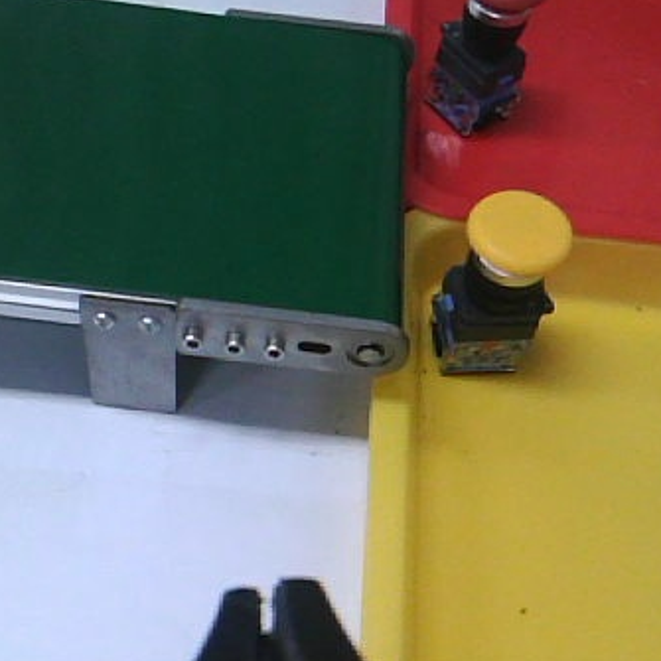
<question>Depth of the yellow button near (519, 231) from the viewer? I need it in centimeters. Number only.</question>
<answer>34.4</answer>
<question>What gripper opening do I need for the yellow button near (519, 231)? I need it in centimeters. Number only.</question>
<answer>3.6</answer>
